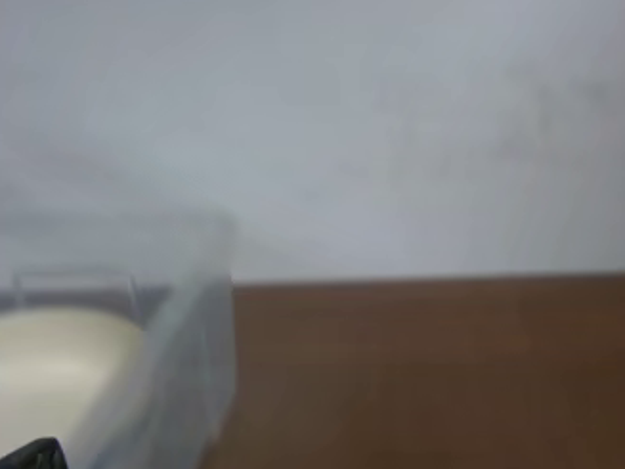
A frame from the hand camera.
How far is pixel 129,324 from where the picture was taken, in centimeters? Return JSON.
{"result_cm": 44.7}
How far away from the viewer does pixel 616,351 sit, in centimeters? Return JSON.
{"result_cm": 48.3}
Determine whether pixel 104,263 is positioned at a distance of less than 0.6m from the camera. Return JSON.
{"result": true}
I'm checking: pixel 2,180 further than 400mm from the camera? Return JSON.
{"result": true}
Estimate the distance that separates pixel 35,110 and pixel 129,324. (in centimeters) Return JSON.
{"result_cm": 29.3}
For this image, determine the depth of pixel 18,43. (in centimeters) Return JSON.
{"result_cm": 60.4}
